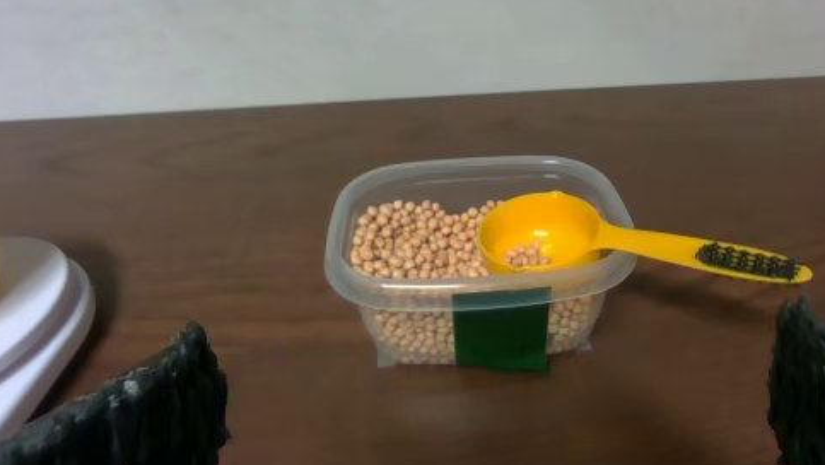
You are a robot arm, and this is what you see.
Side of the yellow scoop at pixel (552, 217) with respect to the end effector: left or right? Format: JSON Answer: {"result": "right"}
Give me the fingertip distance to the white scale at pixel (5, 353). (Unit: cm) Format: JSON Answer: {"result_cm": 29.0}
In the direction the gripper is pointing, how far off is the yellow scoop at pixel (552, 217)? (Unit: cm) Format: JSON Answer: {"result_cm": 20.0}
